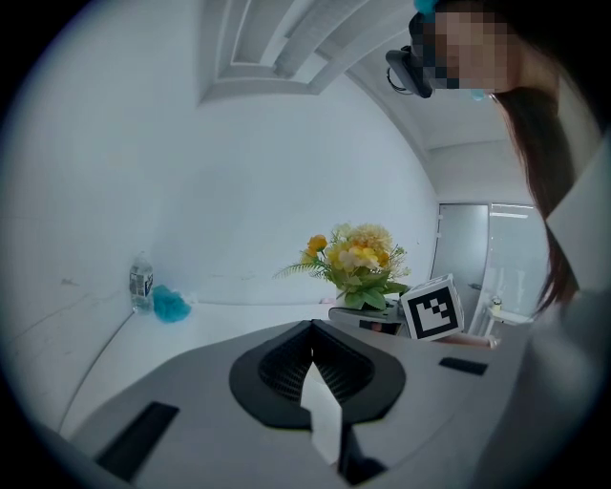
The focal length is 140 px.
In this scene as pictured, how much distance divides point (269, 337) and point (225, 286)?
0.59 metres

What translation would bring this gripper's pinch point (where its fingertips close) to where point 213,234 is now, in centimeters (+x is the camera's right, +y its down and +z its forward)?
(-37.5, -9.4, 40.6)

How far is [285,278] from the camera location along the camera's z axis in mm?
691

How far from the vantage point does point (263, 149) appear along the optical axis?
0.57 meters

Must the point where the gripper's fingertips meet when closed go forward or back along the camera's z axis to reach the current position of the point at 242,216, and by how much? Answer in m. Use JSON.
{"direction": "forward", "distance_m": 0.456}

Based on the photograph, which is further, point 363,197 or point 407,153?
point 407,153

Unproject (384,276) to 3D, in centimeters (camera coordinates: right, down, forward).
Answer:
(12.2, 5.0, 20.6)

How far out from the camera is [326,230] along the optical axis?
784 millimetres

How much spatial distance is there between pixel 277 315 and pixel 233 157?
0.71 meters

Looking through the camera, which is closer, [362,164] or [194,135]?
[194,135]

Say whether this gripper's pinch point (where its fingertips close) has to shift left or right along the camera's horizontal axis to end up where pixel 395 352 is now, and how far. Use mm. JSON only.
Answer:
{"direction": "right", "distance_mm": 37}

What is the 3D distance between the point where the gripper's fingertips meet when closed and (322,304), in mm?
793

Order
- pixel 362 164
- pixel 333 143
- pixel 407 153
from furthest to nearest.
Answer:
pixel 407 153
pixel 362 164
pixel 333 143

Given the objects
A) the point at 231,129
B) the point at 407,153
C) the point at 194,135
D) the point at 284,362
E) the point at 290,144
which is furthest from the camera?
the point at 407,153

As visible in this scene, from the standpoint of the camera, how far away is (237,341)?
0.07m

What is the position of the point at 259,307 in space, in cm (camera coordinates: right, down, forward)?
(-21.7, 29.1, 62.5)

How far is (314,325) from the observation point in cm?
9.5

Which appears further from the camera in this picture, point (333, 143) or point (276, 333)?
point (333, 143)

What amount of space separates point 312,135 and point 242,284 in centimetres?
83.9

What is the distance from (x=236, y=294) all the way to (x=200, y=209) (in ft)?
1.26

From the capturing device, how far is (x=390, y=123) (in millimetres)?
1081

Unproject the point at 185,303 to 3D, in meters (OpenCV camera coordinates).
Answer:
(-0.441, 0.215, 0.418)

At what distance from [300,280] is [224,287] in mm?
362

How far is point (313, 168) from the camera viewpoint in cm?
70.2

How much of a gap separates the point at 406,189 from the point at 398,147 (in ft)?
1.46

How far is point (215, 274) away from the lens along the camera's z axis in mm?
532

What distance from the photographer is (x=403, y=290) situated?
0.662 feet
